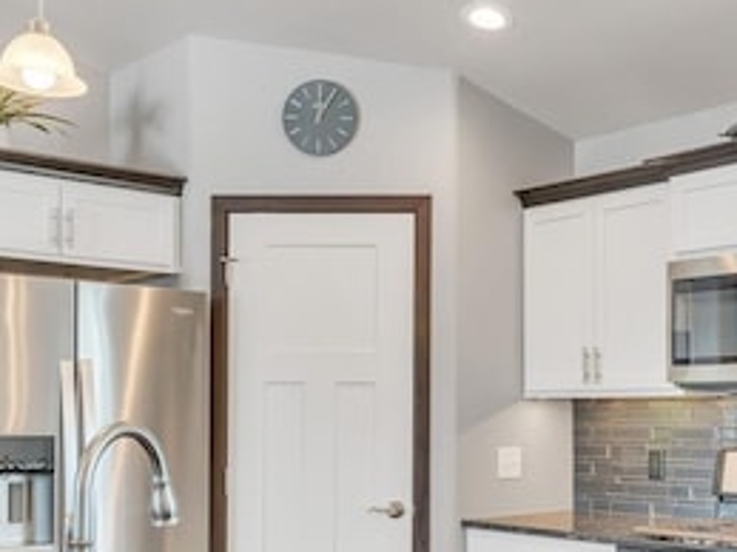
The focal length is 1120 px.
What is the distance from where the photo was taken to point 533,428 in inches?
173

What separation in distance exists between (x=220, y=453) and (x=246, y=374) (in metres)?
0.31

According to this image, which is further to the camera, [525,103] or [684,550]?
[525,103]

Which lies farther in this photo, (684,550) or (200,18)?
(200,18)

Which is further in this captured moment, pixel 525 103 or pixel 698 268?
pixel 525 103

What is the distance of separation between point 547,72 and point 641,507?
1.69 metres

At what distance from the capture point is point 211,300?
4.27 meters

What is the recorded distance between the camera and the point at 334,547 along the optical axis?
4.12 meters

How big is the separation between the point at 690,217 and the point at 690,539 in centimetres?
109

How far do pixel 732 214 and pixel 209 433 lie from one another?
2002 millimetres

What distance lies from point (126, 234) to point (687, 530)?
2.31 meters

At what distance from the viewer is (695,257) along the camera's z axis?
3.73 m

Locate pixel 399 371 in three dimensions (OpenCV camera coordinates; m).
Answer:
(0.12, 0.36, 4.18)

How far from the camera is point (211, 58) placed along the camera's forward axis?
4.37 metres

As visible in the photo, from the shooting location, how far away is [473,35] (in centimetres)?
400

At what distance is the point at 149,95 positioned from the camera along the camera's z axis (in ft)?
15.2

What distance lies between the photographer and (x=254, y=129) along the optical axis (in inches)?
171

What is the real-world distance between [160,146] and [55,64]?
182cm

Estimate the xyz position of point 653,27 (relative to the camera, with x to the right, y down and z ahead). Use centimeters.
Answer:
(94, -81, 371)

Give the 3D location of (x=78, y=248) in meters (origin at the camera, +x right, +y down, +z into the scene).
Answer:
(-1.05, -0.09, 4.21)

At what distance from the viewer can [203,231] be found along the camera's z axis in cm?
431
